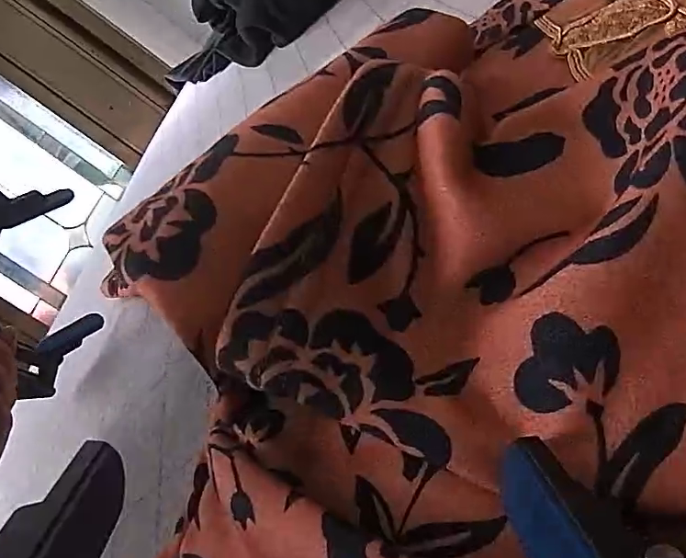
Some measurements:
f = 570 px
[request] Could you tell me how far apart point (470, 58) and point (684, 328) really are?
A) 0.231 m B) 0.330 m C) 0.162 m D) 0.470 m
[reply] C
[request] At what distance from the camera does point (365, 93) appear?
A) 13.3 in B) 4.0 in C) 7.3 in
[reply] C
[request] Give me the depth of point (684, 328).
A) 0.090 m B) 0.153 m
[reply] A
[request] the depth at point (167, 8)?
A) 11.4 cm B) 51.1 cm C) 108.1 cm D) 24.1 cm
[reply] C
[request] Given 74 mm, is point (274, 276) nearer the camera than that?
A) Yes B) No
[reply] B
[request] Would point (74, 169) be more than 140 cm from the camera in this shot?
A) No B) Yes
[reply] A
